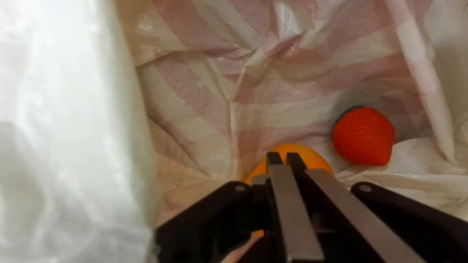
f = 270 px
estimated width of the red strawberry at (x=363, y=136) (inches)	2
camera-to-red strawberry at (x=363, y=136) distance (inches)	8
